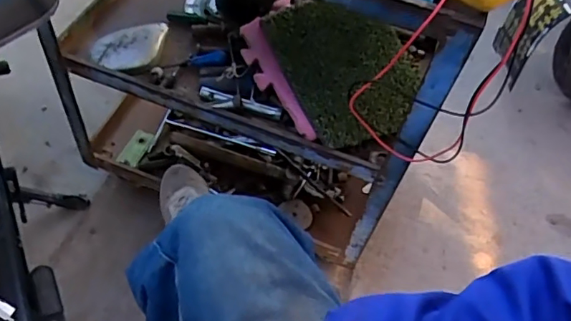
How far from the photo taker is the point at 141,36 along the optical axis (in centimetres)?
90.1

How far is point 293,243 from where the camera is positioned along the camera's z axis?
0.494 metres

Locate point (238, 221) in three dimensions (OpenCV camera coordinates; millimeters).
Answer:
(-44, 56, 478)

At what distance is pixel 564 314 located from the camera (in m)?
0.321

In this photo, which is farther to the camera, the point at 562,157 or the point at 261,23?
the point at 562,157

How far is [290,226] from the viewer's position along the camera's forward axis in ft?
1.723

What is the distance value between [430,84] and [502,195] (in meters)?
0.740

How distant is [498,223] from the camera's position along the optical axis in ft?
4.059

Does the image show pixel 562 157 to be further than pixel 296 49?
Yes

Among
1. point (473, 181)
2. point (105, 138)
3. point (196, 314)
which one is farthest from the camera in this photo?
point (473, 181)

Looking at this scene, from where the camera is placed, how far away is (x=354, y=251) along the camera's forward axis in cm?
101.4

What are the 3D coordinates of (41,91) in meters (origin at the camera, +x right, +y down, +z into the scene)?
(-0.589, -0.167, 1.238)

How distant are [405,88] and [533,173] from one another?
640 millimetres

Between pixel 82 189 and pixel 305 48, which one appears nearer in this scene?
pixel 305 48

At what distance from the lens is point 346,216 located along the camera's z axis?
1078 millimetres

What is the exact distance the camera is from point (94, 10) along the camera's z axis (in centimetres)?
93.8

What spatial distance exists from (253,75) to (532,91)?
2.998 feet

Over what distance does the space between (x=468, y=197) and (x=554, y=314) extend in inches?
38.54

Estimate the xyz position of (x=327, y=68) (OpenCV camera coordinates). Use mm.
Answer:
(69, -155, 877)

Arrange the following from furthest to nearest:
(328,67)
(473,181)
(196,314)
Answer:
1. (473,181)
2. (328,67)
3. (196,314)

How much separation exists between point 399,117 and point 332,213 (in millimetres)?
310

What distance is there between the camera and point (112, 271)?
1.101 meters

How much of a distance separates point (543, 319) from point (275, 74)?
634 millimetres
